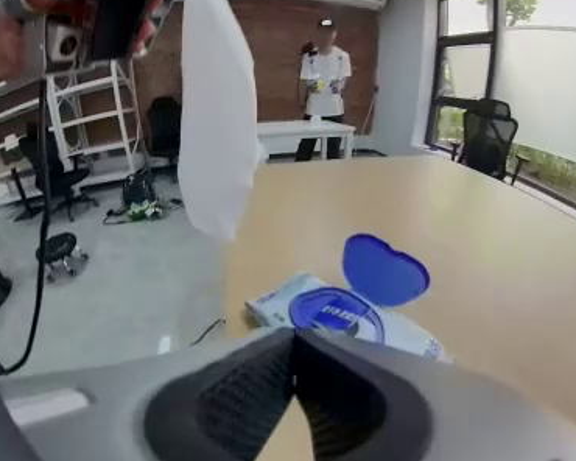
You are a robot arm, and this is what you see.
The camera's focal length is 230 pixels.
In this picture, how far from the camera is the point at <95, 116> in meters? Digits only.
2.53
Next: depth of the point at <436, 92> minus depth of the pack seen at <326, 315>. Measure in meters. Digits only.
2.61
For this image, determine the depth of the point at <403, 31>. Measure in meters. Digits only.
2.76
Ranking the point at <411, 10> and the point at <83, 142> by distance from the camera, which comes out farther?
point at <83, 142>
Compute the depth of the point at <463, 182> in camera coordinates. Measure in meters. Digits only.
0.66
